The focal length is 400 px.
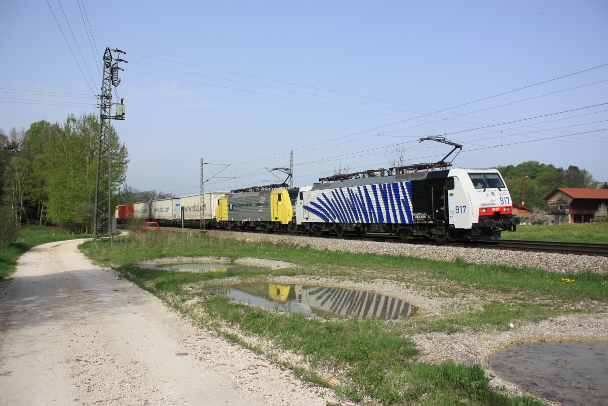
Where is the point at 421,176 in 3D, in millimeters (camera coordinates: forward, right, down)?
(19141, 5692, -1285)

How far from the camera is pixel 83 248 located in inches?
966

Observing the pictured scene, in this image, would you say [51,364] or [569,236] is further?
[569,236]

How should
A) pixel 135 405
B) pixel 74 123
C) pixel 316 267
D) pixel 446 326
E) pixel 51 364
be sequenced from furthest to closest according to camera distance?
pixel 74 123, pixel 316 267, pixel 446 326, pixel 51 364, pixel 135 405

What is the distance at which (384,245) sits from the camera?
18766mm

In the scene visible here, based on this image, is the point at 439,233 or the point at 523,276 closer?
the point at 523,276

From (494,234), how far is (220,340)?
14418mm

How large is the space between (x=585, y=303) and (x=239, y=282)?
9373mm

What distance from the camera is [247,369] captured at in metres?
5.43

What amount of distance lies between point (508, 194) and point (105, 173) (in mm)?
34343

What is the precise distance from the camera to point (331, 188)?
1011 inches

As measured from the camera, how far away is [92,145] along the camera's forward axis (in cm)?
4100

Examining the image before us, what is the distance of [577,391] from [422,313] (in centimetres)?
379

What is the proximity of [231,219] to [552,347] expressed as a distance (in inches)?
1331

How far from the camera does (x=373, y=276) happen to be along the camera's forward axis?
43.0 feet

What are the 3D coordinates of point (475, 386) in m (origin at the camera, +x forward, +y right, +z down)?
(4.35, 1.88, 2.01)

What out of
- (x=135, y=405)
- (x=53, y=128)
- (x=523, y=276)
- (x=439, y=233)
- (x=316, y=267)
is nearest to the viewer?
(x=135, y=405)

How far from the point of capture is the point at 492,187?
17.2 meters

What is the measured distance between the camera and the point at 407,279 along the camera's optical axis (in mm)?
12430

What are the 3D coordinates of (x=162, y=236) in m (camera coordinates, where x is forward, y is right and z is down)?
(28.44, -10.17, 2.42)

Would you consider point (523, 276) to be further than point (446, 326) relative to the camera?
Yes

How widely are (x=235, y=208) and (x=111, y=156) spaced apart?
14.8 meters

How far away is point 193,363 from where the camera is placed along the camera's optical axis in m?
5.62
